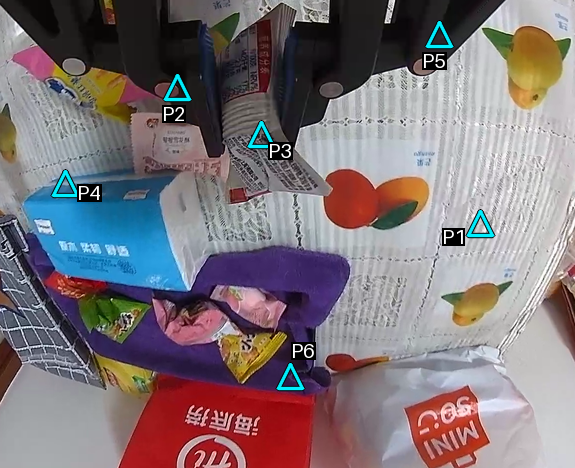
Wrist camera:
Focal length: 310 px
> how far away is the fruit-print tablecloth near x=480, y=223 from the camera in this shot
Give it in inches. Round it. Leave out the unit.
9
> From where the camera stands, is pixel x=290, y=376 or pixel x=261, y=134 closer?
pixel x=261, y=134
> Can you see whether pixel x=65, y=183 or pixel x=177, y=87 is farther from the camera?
pixel x=65, y=183
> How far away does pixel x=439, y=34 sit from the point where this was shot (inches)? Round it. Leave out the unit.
2
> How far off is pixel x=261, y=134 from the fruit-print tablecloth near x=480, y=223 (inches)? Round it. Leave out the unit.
9
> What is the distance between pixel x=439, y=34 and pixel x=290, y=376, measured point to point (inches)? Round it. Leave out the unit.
13
